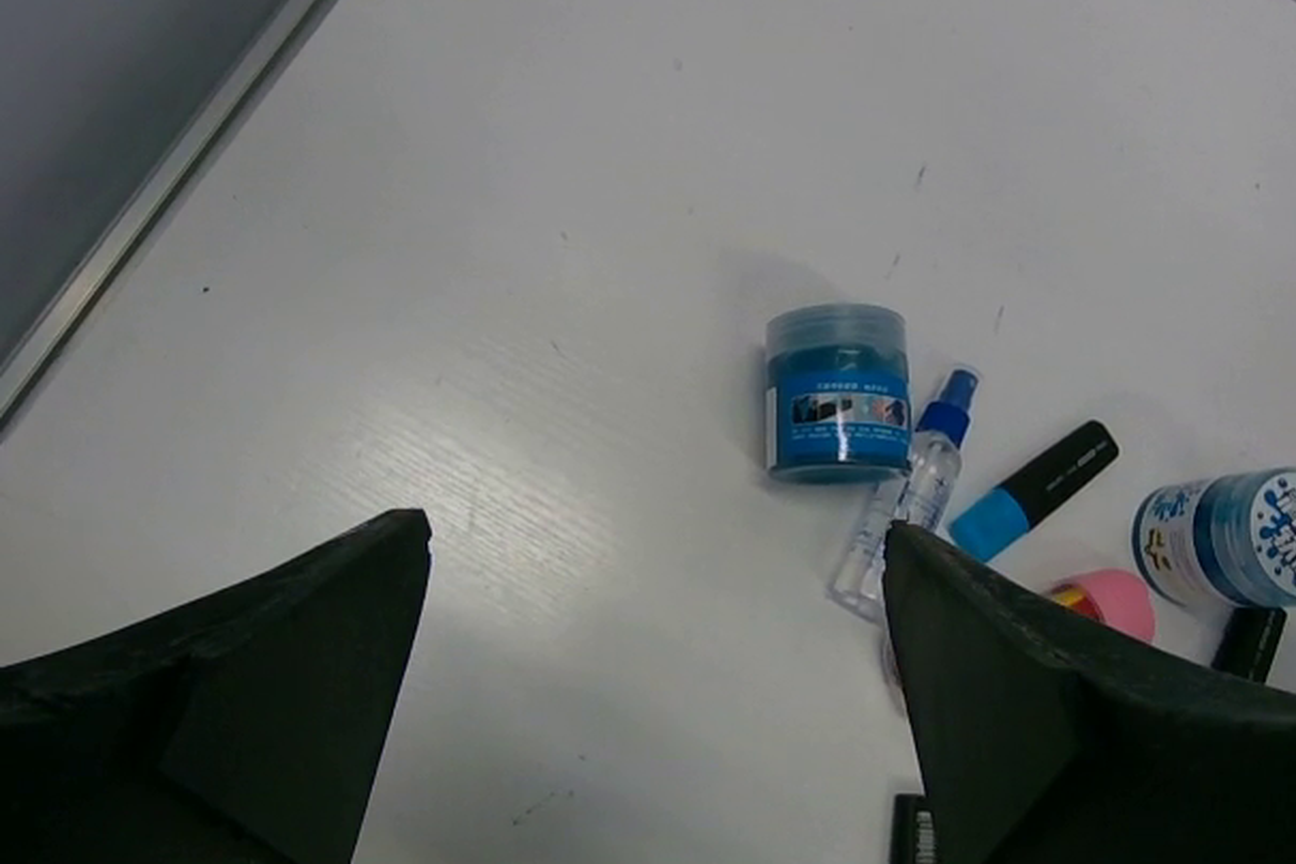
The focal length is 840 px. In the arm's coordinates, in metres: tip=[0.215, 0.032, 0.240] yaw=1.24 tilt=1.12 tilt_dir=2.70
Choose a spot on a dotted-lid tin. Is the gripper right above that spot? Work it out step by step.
Dotted-lid tin: at (1267, 540)
Where the gripper would land: (551, 593)
Gap right in the image ≈ 0.309 m
Gap up in the image ≈ 0.025 m
Image right, in the arm's axes = (cos(yaw), sin(yaw)) = (cos(1.24), sin(1.24)) = (0.325, 0.946)
Image up, in the arm's axes = (-sin(yaw), cos(yaw)) = (-0.946, 0.325)
Move = gap right × image right + gap up × image up = 0.309 × (0.325, 0.946) + 0.025 × (-0.946, 0.325) = (0.077, 0.300) m
New position = tip + move = (0.215, 0.032) + (0.077, 0.300) = (0.292, 0.332) m
Length of the move = √(0.077² + 0.300²) = 0.310 m
Lined up (within 0.02 m)? 0.310 ≥ 0.02, so no
